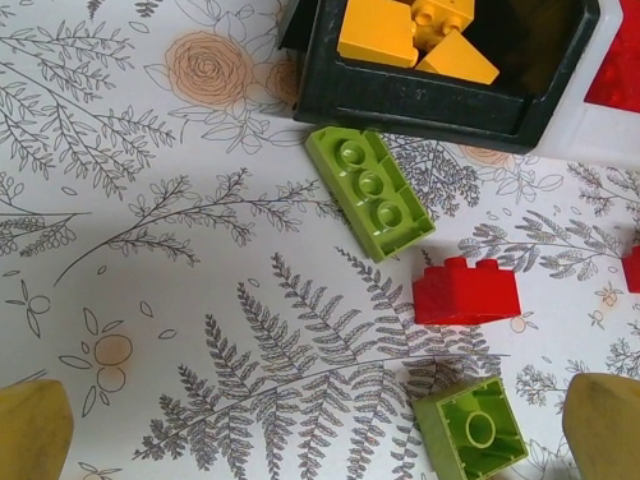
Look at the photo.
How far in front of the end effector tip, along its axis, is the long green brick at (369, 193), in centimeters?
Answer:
Approximately 13.8cm
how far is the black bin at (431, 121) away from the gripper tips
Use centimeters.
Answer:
Approximately 15.4cm
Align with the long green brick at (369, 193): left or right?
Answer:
Right
